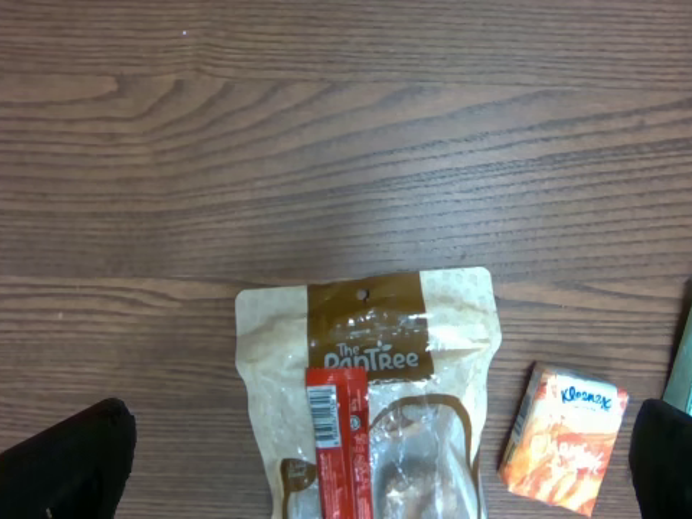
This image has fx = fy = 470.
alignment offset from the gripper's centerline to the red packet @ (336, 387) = 2.0 cm to the left, 10.1 cm down
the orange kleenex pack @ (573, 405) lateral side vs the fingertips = Right
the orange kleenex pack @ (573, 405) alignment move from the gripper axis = 11.3 cm to the right, 11.7 cm down
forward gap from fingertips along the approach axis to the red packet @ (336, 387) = 12.7 cm
